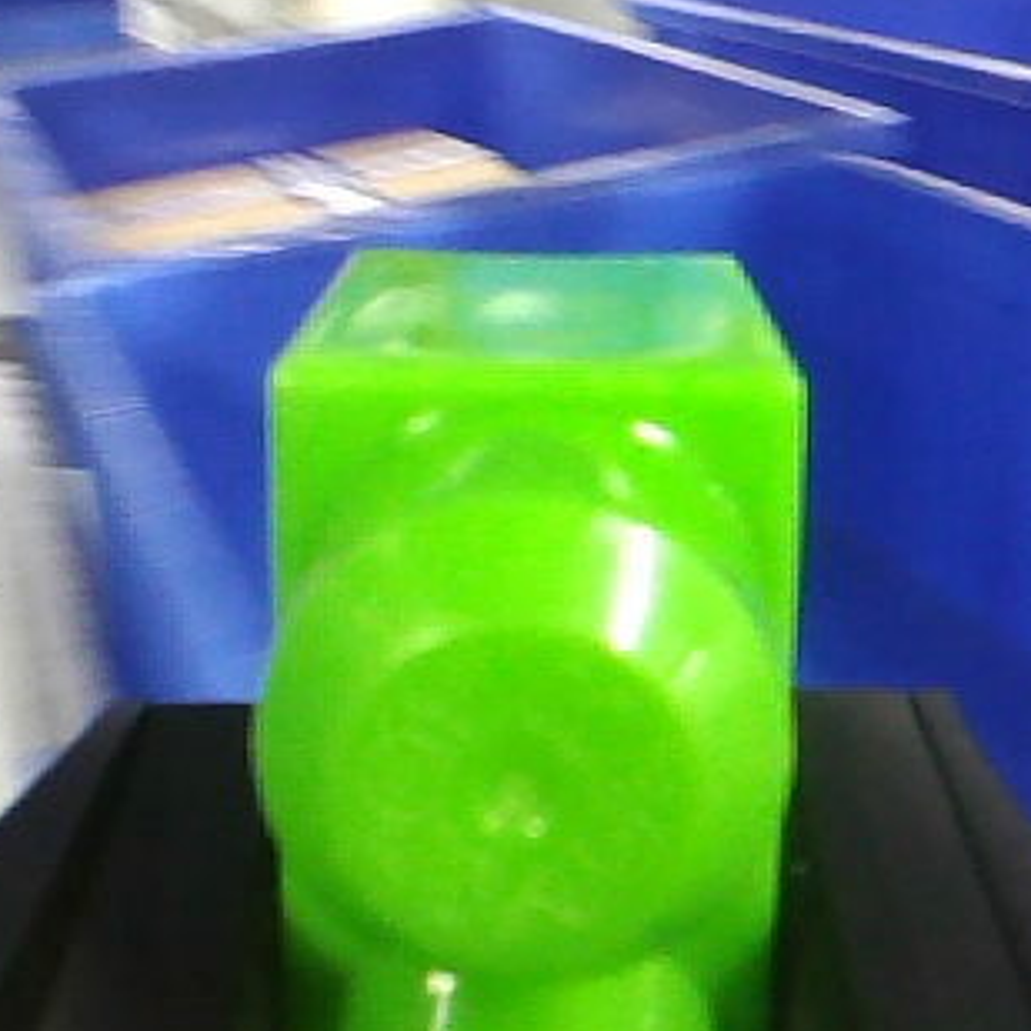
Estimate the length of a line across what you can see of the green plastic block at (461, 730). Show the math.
Actual size ≈ 3.0 cm
Edges: (262, 722), (788, 745)
Apparent size = √((788 − 262)² + (745 − 722)²) = 527 px
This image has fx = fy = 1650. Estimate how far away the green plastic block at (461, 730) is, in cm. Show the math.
Distance = focal length × actual size / apparent size = 1650 × 3.0 / 527 = 9.4 cm
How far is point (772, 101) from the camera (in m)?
0.781
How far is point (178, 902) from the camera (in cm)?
9.1
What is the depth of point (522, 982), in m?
0.093
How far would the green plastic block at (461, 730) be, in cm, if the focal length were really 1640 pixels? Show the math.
Distance = focal length × actual size / apparent size = 1640 × 3.0 / 527 = 9.3 cm
